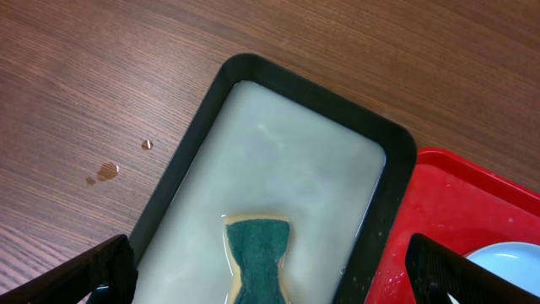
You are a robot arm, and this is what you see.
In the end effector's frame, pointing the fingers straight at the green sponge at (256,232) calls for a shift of 11 millimeters left and 82 millimeters down.
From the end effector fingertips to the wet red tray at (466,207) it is 267 millimeters.
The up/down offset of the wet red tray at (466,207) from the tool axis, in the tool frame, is 97 millimeters down.
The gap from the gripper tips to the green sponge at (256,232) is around 129 millimeters.
